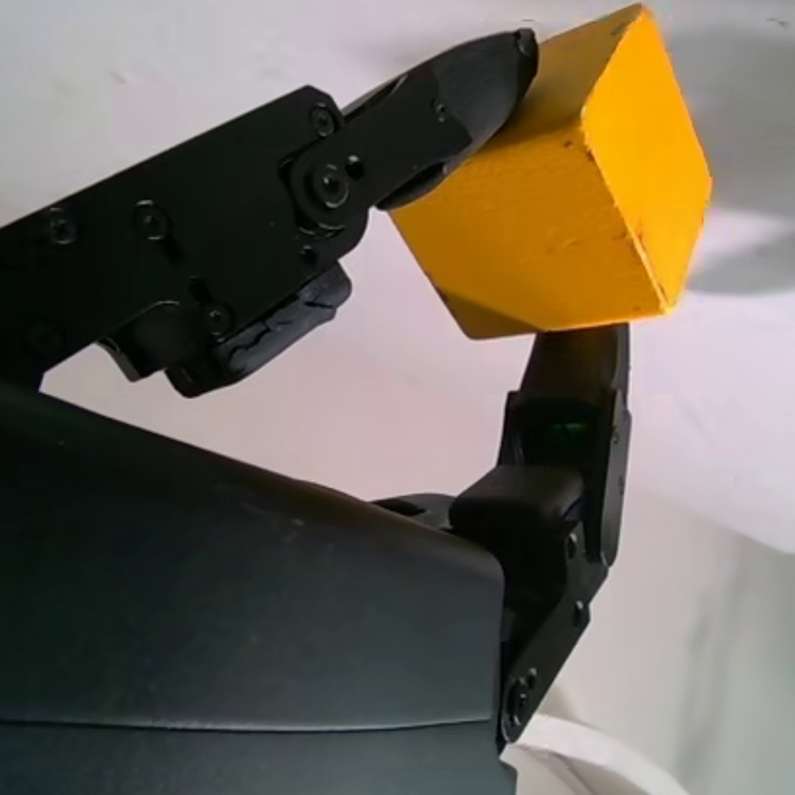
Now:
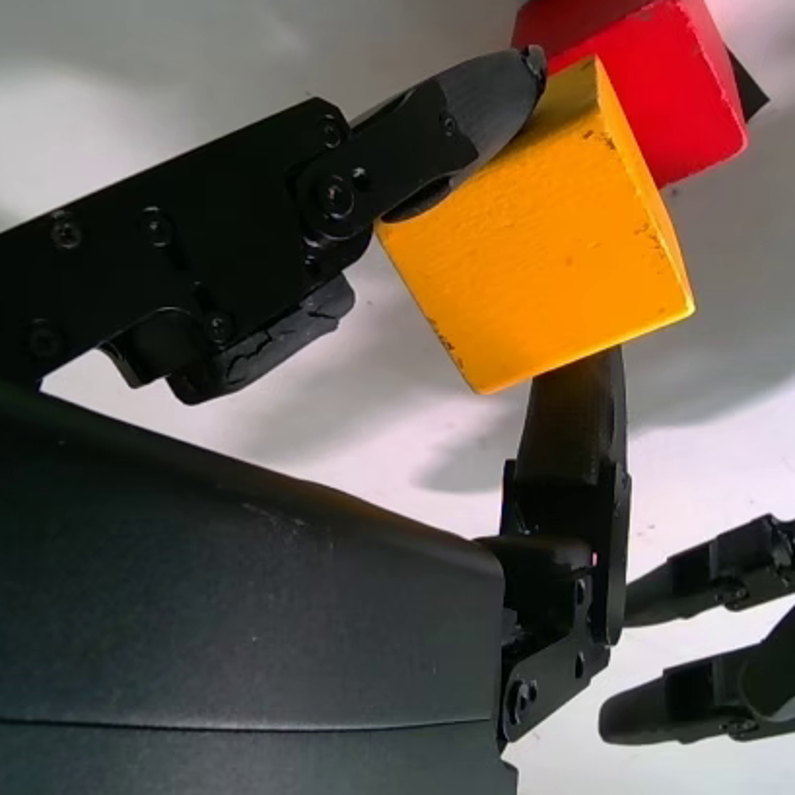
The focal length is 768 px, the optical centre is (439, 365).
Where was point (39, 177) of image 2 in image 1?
[305, 9]
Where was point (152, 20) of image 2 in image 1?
out of view
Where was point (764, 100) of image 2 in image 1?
out of view
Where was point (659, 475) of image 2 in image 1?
out of view
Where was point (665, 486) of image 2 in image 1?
out of view
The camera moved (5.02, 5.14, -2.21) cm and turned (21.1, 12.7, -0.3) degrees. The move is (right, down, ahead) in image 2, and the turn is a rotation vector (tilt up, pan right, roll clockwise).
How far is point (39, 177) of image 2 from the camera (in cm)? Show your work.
Same point in image 1: (305, 9)
Lens distortion: small
With the camera's turn undone = (305, 9) rotated by (-21.1, -12.7, 0.3) degrees = (141, 303)
Disparity in y = 303 - 177 = 126 px
Pixels from centre = 303 - 365 = -62 px
Depth = (focal length · move down - pixels from centre · move ahead) / disparity = (768 · 5.14 - (-62) · (-2.21)) / 126 = (3947.52 - 137.02) / 126 = 3810.5 / 126 = 30.2 cm
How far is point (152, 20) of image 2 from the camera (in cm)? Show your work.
Same point in image 1: out of view, so can't triangulate
Depth by eye ≈ 24.9 cm
